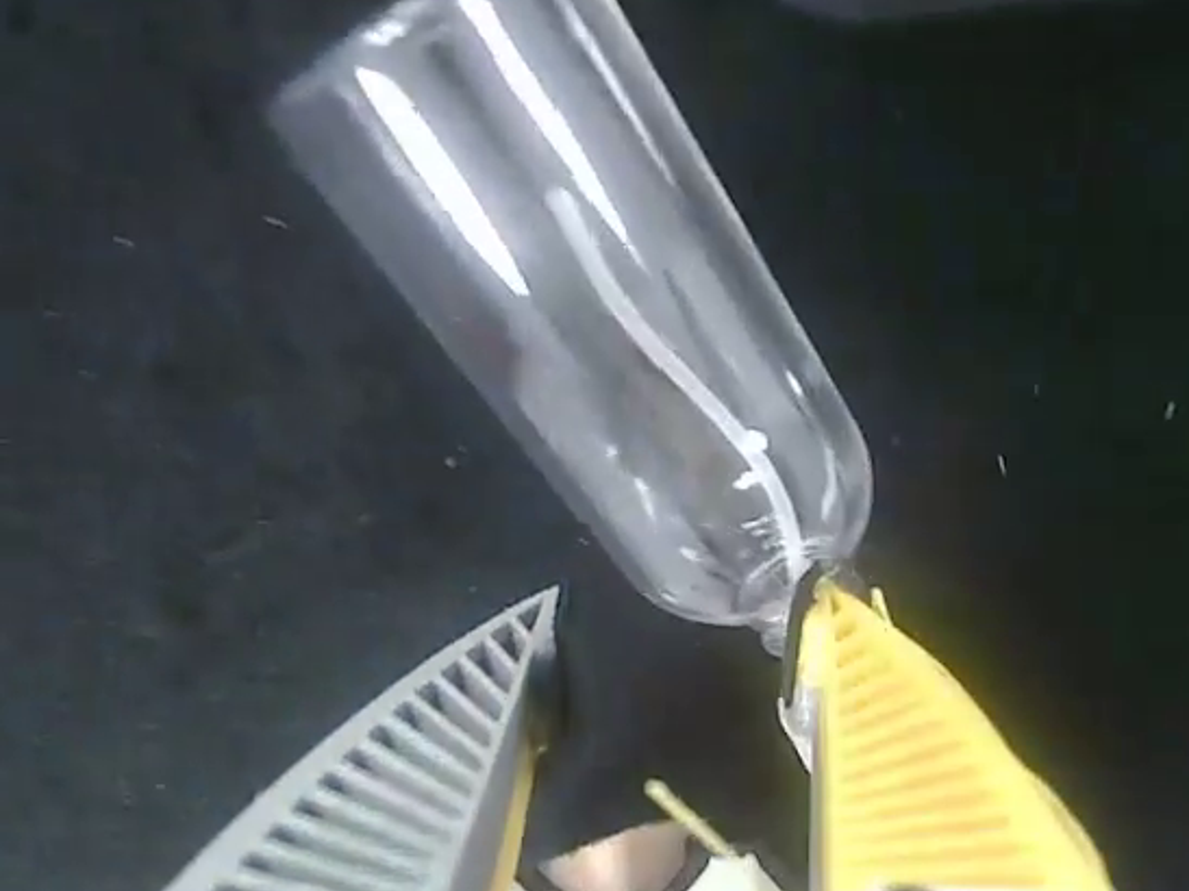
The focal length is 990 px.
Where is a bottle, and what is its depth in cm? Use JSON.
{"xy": [494, 135], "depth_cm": 13.6}
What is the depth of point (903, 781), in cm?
9.8
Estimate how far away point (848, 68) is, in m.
0.144
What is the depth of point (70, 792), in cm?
21.2
